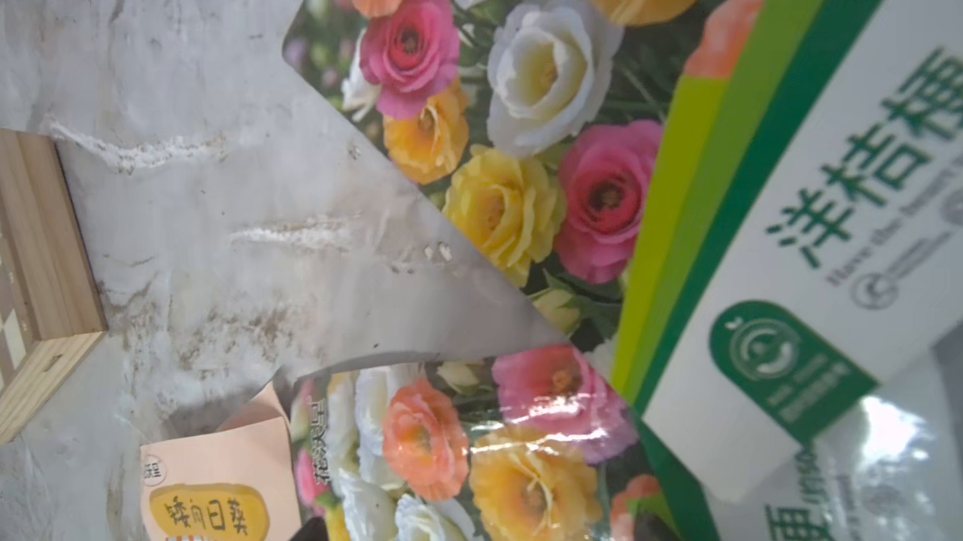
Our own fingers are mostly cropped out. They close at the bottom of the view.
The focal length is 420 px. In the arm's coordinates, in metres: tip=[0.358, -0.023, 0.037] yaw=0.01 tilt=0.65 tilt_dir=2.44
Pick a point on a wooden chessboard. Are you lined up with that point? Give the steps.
Wooden chessboard: at (10, 304)
Where the gripper would land, going straight down: (524, 496)
Error right in the image: about -0.287 m
Error up in the image: about 0.039 m
Image right, in the arm's axes = (cos(yaw), sin(yaw)) = (cos(0.01), sin(0.01)) = (1.000, 0.010)
Image up, in the arm's axes = (-sin(yaw), cos(yaw)) = (-0.010, 1.000)
Move = error right * image right + error up * image up = -0.287 * (1.000, 0.010) + 0.039 * (-0.010, 1.000) = (-0.287, 0.036) m
New position = tip + move = (0.358, -0.023) + (-0.287, 0.036) = (0.071, 0.013) m
Distance to move = sqrt((-0.287)^2 + 0.036^2) = 0.289 m
Lined up (within 0.02 m)? 0.289 >= 0.02, so no
